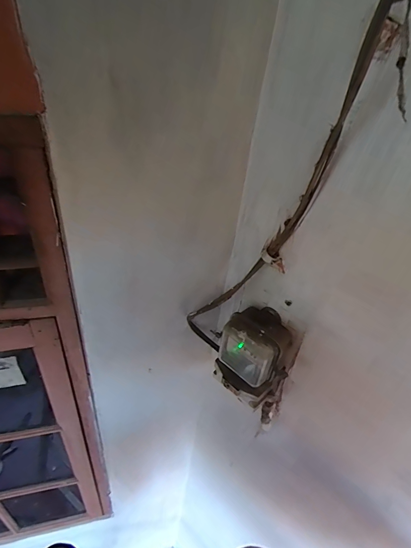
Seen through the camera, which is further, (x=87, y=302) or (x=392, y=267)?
(x=87, y=302)

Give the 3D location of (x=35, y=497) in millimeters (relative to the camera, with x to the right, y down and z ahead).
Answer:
(-1077, 1416, 2156)

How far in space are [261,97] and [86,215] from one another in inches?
13.04

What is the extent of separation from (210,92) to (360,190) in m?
0.248

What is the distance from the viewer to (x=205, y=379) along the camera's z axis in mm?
993

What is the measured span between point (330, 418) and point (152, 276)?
1.534 feet

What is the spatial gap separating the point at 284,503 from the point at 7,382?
78.7 cm

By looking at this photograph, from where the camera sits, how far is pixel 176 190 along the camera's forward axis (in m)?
0.575

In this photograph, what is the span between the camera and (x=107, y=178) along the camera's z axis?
53.6 cm

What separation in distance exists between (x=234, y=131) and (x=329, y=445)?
0.665 m

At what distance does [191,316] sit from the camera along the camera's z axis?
2.384ft

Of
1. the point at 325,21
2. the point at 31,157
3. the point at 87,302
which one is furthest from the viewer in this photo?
the point at 87,302

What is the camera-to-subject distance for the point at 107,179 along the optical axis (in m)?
0.539

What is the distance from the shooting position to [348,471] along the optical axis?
720 mm

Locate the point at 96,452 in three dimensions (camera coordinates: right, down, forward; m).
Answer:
(-0.358, 0.586, 1.118)

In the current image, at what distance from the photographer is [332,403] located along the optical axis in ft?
2.226

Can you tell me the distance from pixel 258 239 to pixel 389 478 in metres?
0.504

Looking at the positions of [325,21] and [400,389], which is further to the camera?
[400,389]

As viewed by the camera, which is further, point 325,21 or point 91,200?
point 91,200

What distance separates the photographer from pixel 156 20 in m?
0.412

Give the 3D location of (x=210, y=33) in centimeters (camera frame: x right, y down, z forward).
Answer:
(0.6, -31.1, 43.9)

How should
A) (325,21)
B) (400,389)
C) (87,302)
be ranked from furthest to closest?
(87,302)
(400,389)
(325,21)

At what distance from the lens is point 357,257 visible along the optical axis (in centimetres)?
49.7
